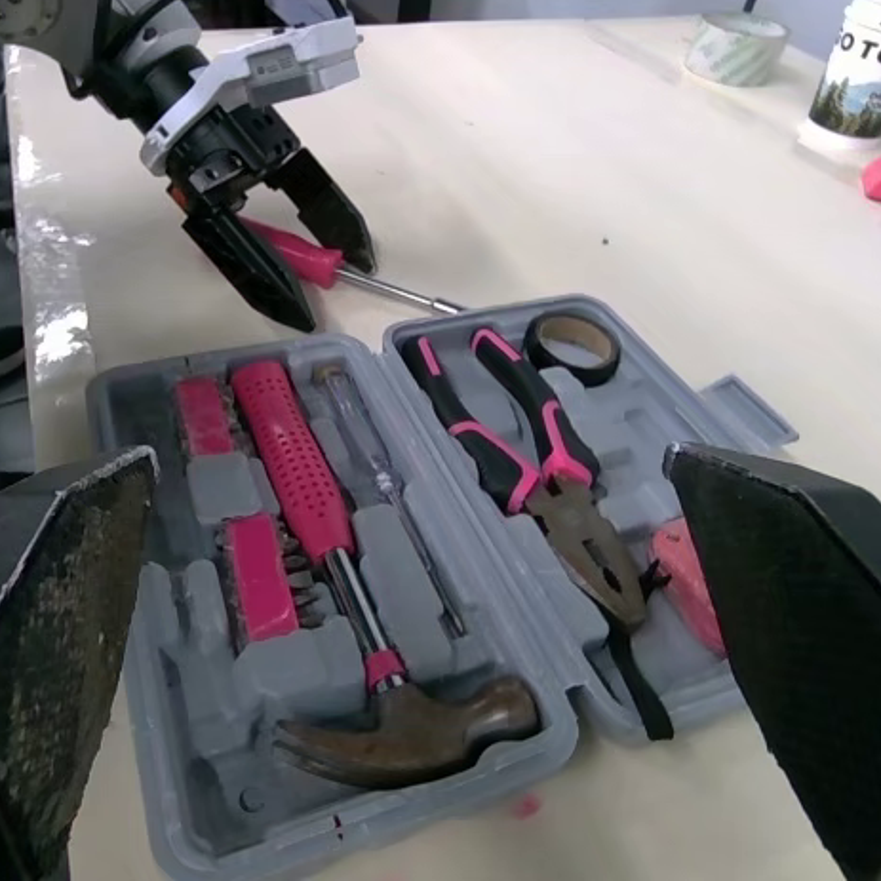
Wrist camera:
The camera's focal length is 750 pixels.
<question>open gripper how much for the tape roll at (735, 52)?</question>
<answer>7.7 centimetres</answer>
<question>Tell me which of the grey plastic tool case and the tape roll at (735, 52) sits nearer to the lens.</question>
<answer>the grey plastic tool case</answer>
